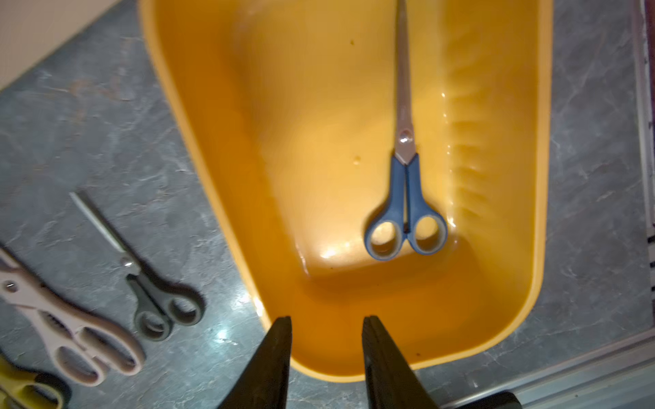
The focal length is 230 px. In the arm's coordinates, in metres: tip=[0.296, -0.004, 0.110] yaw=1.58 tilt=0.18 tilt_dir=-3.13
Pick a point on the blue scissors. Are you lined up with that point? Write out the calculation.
Blue scissors: pixel (406, 169)
Where the gripper would land: (325, 231)
Offset right in the image ~ 0.061 m
Offset up in the image ~ 0.048 m
Image right, in the arm's axes = (cos(yaw), sin(yaw)) = (cos(1.58), sin(1.58)) = (-0.009, 1.000)
Image up, in the arm's axes = (-sin(yaw), cos(yaw)) = (-1.000, -0.009)
Move = offset right * image right + offset up * image up = 0.061 * (-0.009, 1.000) + 0.048 * (-1.000, -0.009) = (-0.049, 0.061) m
New position = tip + move = (0.296, -0.004) + (-0.049, 0.061) = (0.247, 0.057) m
Length of the move = sqrt((-0.049)**2 + 0.061**2) = 0.078 m
Lined up (within 0.02 m)? 0.078 >= 0.02, so no
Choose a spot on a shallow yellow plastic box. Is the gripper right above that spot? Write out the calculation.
Shallow yellow plastic box: pixel (276, 73)
Where the gripper would land: (325, 231)
Offset right in the image ~ -0.034 m
Offset up in the image ~ 0.110 m
Image right, in the arm's axes = (cos(yaw), sin(yaw)) = (cos(1.58), sin(1.58)) = (-0.009, 1.000)
Image up, in the arm's axes = (-sin(yaw), cos(yaw)) = (-1.000, -0.009)
Move = offset right * image right + offset up * image up = -0.034 * (-0.009, 1.000) + 0.110 * (-1.000, -0.009) = (-0.110, -0.035) m
New position = tip + move = (0.296, -0.004) + (-0.110, -0.035) = (0.186, -0.039) m
Length of the move = sqrt((-0.110)**2 + (-0.035)**2) = 0.115 m
Lined up (within 0.02 m)? 0.115 >= 0.02, so no
